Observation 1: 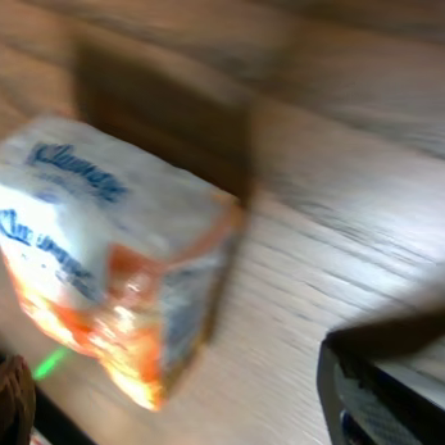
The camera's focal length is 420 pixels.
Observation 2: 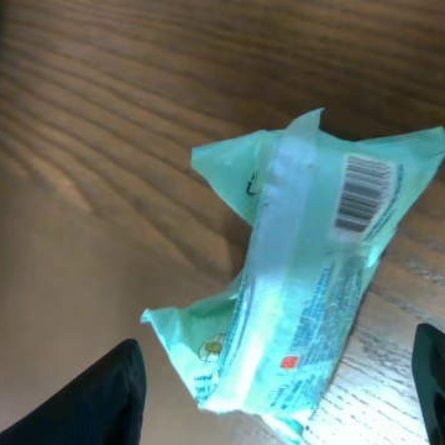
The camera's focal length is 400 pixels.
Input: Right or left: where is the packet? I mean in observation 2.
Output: Right.
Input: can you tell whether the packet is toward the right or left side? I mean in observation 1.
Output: Left.
